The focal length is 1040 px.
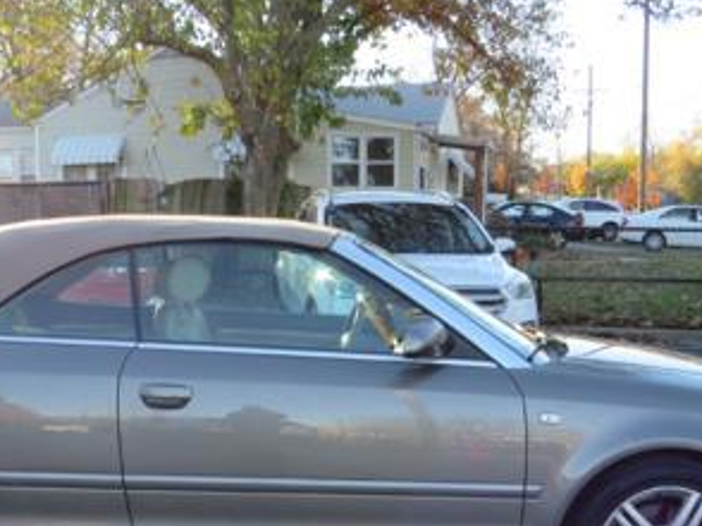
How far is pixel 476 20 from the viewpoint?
55.5 ft

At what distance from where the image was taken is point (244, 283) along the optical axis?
384 cm

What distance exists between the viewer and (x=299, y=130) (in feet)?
50.8

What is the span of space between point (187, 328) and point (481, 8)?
45.7 feet

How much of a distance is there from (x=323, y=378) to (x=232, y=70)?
11.1 meters

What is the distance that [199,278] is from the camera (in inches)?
151

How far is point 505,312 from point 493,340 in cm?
515

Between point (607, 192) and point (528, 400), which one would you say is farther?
point (607, 192)

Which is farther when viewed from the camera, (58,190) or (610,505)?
(58,190)

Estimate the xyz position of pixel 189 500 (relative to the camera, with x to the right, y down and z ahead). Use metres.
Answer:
(-0.56, 0.83, 3.56)

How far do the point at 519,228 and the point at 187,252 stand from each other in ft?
102

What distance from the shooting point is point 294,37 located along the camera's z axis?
13790mm

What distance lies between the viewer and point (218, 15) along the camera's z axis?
13.5 m

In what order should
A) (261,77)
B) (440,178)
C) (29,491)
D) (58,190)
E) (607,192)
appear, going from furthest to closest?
(607,192), (440,178), (58,190), (261,77), (29,491)

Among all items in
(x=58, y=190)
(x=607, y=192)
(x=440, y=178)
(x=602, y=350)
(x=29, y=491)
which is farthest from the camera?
(x=607, y=192)

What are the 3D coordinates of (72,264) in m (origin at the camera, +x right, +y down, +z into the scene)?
(-1.02, 0.00, 3.76)

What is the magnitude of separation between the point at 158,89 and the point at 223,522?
22.3m

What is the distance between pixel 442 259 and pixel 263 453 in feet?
20.7

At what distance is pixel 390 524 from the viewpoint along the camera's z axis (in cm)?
361

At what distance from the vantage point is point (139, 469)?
3.53 metres

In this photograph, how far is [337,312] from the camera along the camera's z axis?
3875mm

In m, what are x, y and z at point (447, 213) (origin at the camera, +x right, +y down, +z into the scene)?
(0.97, -0.49, 10.68)
